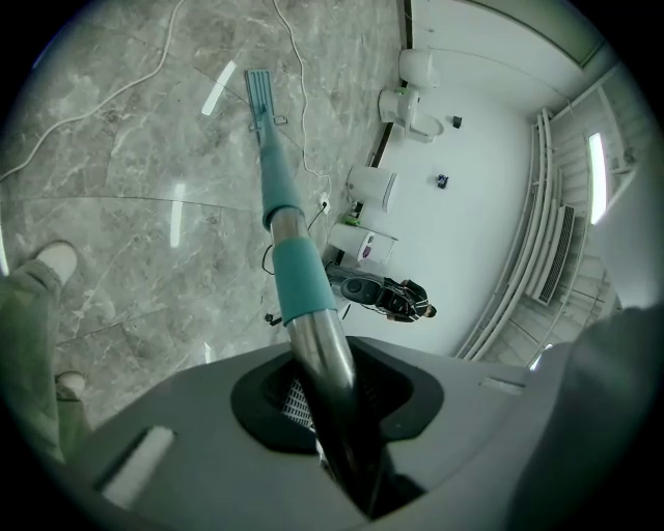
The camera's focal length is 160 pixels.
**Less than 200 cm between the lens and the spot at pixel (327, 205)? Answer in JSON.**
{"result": true}

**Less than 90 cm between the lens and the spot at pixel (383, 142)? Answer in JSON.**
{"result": false}

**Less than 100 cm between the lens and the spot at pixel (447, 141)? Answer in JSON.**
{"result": false}

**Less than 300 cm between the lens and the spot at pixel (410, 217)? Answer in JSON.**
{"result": true}

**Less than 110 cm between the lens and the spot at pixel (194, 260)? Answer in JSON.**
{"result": true}

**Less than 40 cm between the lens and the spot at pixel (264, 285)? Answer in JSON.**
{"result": false}

